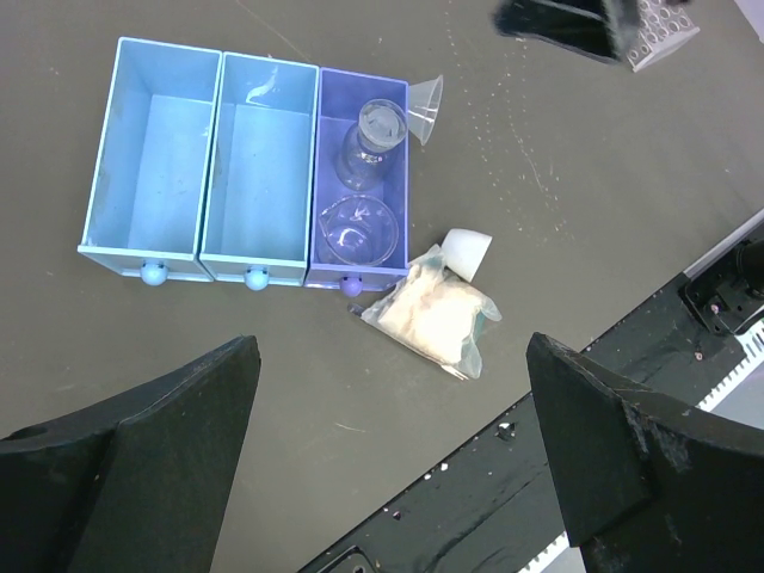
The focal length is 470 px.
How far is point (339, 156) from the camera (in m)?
0.410
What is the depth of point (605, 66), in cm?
53.4
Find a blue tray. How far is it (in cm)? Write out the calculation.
Location: (147, 193)
Opposite edges: (142, 276), (177, 46)
Size in pixels = sqrt((177 - 142)**2 + (276 - 46)**2) = 233 px
Physical size ~ 17.7 cm
Distance from the camera = focal length * physical size / size in pixels = 470 * 17.7 / 233 = 35.7 cm
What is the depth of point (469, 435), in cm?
41.9
